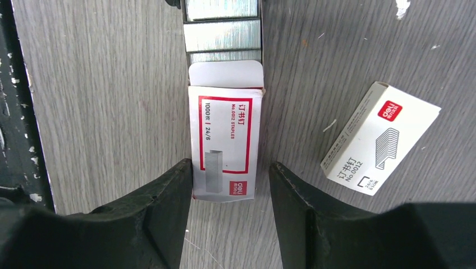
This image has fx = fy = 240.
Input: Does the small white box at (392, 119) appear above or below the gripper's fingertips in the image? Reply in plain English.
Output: The small white box at (392, 119) appears above the gripper's fingertips in the image.
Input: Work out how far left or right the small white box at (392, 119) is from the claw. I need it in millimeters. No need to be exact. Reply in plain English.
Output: Around 79 millimetres right.
